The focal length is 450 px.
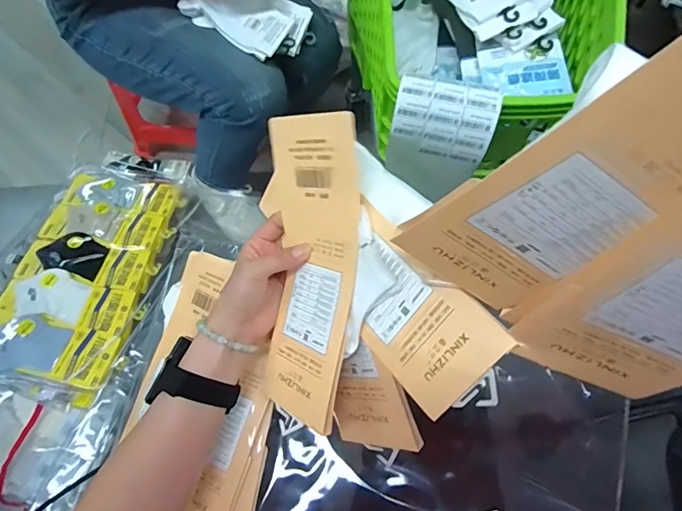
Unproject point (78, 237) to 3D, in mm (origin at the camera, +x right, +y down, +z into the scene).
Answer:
(-520, -35, 877)

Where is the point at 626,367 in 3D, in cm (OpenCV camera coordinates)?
(16.7, 6.6, 27.1)

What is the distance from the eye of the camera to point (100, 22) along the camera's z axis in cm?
75.4

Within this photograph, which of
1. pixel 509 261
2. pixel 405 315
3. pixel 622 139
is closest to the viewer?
pixel 622 139

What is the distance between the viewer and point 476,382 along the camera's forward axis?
12.42 inches

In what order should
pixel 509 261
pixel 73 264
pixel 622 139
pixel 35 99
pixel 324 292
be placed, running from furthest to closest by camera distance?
pixel 35 99
pixel 73 264
pixel 324 292
pixel 509 261
pixel 622 139

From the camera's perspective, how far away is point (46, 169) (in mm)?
1367

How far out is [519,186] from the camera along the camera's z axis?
203 millimetres

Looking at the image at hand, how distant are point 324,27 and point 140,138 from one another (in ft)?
2.059

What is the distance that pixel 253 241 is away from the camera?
41.8cm

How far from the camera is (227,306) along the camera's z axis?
0.393 m

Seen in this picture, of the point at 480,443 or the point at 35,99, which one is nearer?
the point at 480,443

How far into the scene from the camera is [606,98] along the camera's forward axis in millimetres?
158

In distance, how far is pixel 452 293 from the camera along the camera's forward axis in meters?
0.318

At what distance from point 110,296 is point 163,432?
1.689 ft

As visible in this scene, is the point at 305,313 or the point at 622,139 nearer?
the point at 622,139

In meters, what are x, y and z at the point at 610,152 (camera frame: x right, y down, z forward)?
(0.101, -0.039, 0.173)

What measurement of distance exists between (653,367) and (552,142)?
0.542ft

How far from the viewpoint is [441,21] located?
615 mm

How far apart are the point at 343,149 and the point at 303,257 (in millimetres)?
106

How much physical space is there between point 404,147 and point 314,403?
27.8 cm

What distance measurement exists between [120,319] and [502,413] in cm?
66.1

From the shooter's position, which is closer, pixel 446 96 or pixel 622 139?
pixel 622 139
